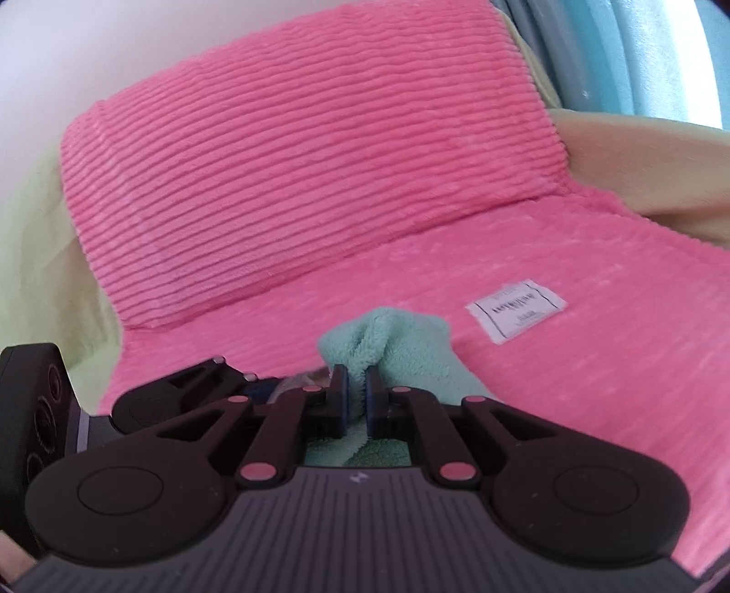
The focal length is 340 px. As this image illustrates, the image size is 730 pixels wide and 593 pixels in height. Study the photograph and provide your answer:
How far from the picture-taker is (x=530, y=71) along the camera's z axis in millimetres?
454

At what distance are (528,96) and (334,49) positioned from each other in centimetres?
33.2

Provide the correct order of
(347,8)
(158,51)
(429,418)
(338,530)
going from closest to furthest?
1. (338,530)
2. (429,418)
3. (347,8)
4. (158,51)

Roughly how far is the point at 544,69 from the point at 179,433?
2.311 feet

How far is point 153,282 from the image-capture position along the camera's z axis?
47.6 cm

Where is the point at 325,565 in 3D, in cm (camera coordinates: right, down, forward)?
(-0.4, 3.6, 3.5)

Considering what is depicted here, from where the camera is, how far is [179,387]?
0.604 ft

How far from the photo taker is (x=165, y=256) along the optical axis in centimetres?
46.9

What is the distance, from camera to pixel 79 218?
17.32 inches

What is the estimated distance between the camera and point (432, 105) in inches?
18.42

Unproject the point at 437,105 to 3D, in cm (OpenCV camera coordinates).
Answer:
(12.6, -29.5, 46.8)

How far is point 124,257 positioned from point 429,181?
1.636ft

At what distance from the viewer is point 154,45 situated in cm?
55.1

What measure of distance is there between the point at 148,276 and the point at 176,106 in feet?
0.896

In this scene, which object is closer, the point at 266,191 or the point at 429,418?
the point at 429,418

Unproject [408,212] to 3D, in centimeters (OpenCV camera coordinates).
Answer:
(7.4, -11.9, 48.7)

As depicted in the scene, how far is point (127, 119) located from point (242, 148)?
222 millimetres

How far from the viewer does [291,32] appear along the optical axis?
1.429ft

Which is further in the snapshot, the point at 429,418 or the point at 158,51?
the point at 158,51

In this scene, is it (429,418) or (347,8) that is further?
(347,8)

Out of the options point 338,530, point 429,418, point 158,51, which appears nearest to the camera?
point 338,530

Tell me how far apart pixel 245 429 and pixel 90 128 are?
0.617 m

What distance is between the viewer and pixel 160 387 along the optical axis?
0.570ft
